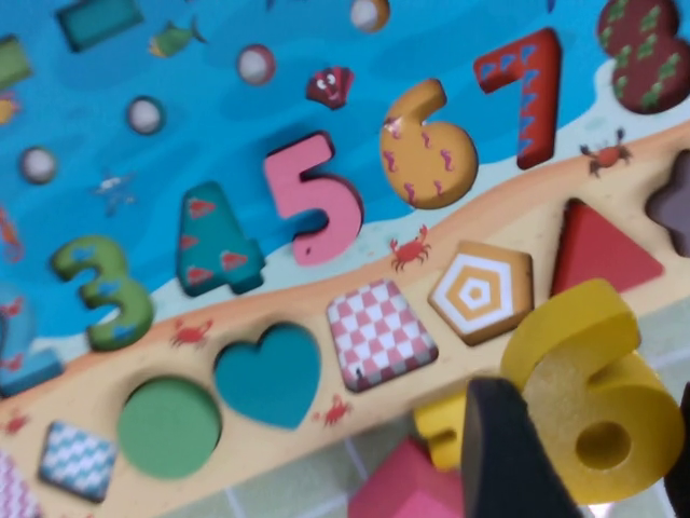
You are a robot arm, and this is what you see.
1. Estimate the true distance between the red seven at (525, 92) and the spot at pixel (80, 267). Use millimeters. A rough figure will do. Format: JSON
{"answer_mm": 152}
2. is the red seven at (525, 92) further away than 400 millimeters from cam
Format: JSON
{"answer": false}
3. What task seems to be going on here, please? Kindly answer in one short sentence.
A gripper is handling a yellow number six near a puzzle board.
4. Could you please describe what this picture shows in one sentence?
A gripper holds a yellow number six above a colorful sea-themed puzzle board with number and shape pieces, with a few other toy pieces lying beside it.
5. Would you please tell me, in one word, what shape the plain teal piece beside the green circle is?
Heart
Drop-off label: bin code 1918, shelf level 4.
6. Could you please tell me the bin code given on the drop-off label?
Bin code 1918
